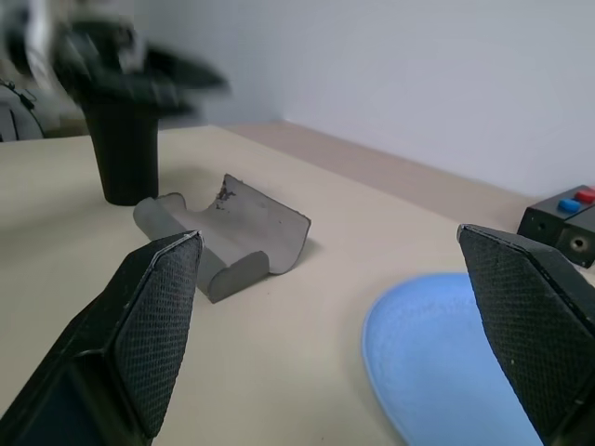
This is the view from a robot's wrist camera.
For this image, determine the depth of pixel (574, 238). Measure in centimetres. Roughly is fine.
38 centimetres
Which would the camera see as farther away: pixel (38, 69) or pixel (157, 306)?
Pixel (38, 69)
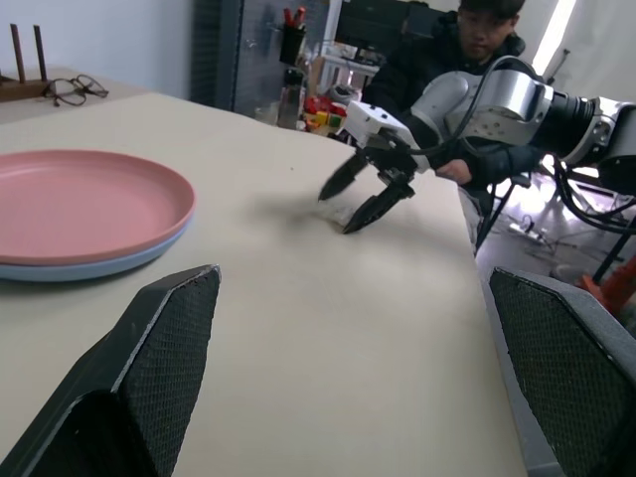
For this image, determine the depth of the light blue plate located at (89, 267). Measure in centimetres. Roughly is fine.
25 centimetres
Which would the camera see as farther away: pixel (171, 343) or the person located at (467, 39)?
The person located at (467, 39)
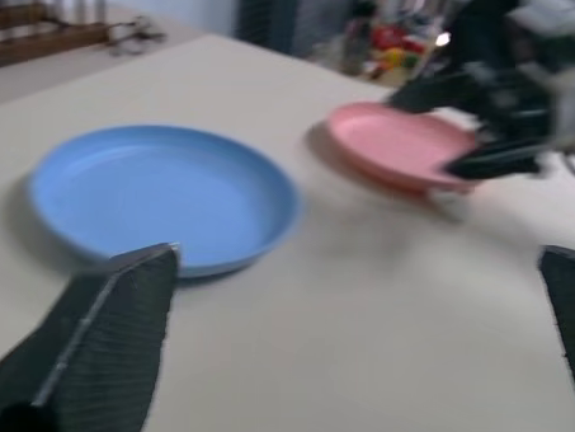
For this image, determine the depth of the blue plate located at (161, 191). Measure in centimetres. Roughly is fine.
39 centimetres
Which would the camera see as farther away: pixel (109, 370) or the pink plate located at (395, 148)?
The pink plate located at (395, 148)
